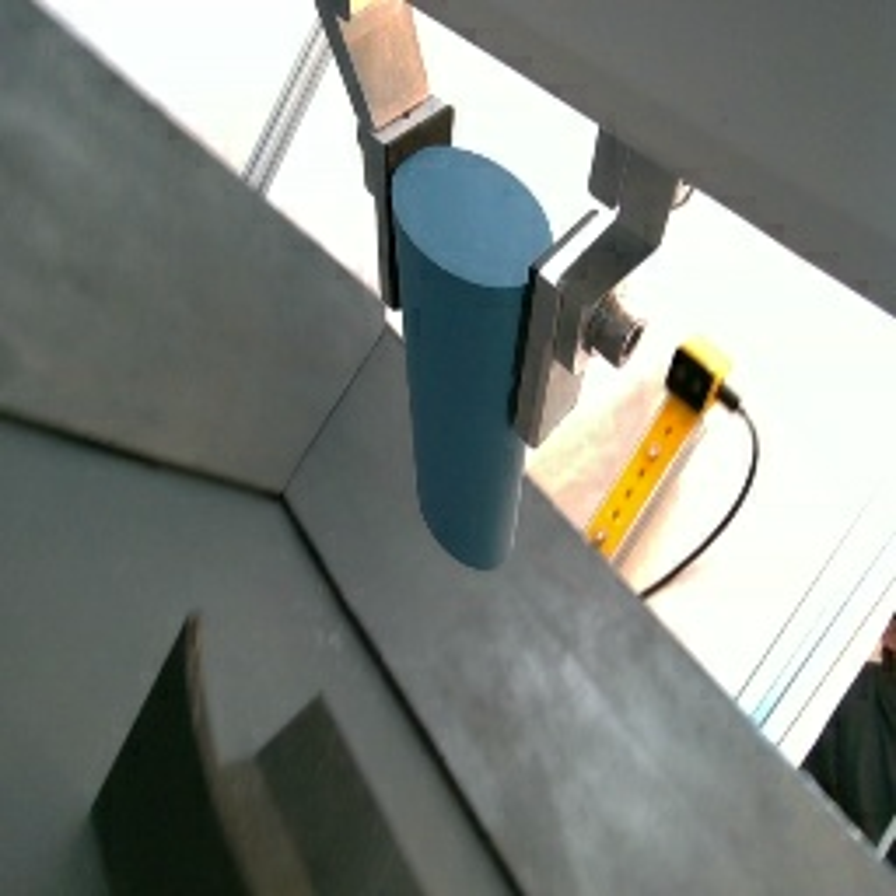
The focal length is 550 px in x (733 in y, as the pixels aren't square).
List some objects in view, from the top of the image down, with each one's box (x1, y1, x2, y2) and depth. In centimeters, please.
1. yellow safety sensor: [584, 340, 732, 560], 49.5 cm
2. dark gray curved part: [91, 616, 424, 896], 25.9 cm

